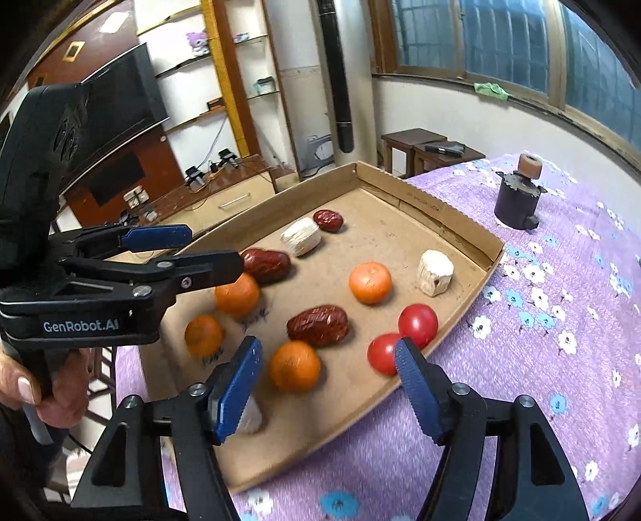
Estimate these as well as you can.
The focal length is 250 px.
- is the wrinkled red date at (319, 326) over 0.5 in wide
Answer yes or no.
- Yes
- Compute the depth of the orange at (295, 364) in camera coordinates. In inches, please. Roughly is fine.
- 6 in
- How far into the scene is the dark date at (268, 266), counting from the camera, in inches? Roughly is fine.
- 8 in
